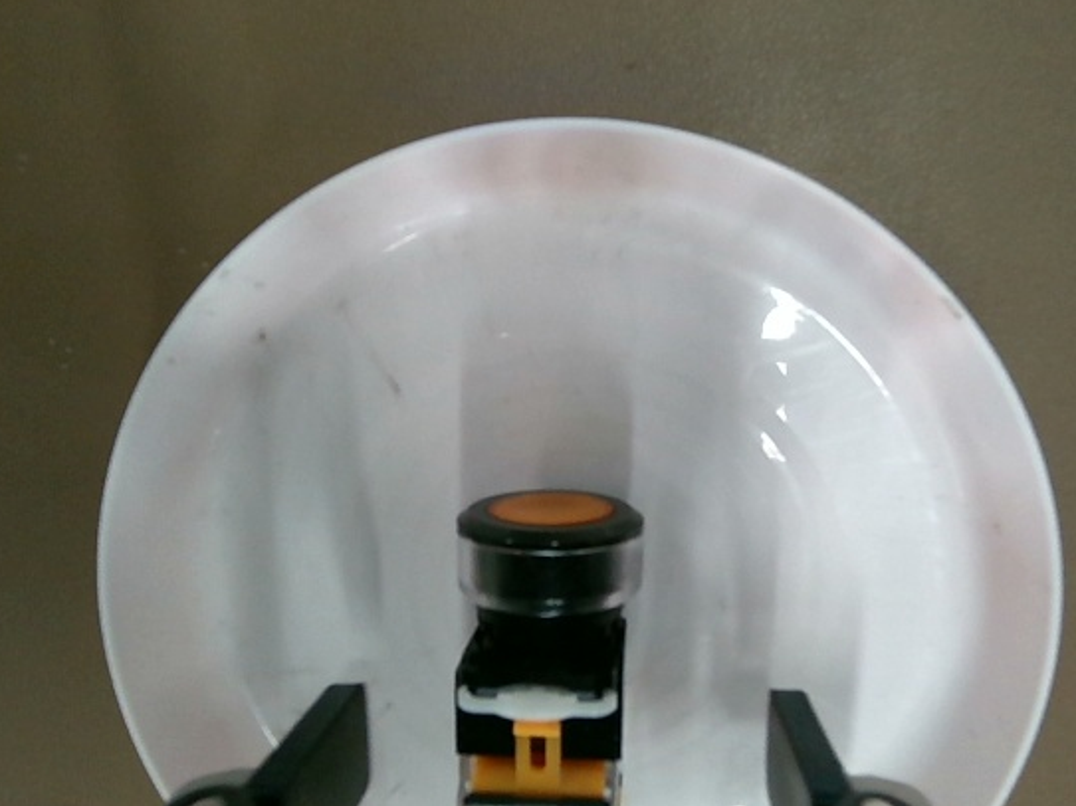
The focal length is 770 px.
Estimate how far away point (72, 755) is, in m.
0.179
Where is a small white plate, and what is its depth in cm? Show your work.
Location: (635, 313)
Endpoints: (104, 513), (1053, 513)
Span in the image = 1053 − 104 = 949 px
Physical span ≈ 17.9 cm
Depth = focal length × physical span / span in the image = 770 × 17.9 / 949 = 14.5 cm
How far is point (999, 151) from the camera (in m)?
0.148
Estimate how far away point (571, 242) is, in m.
0.147
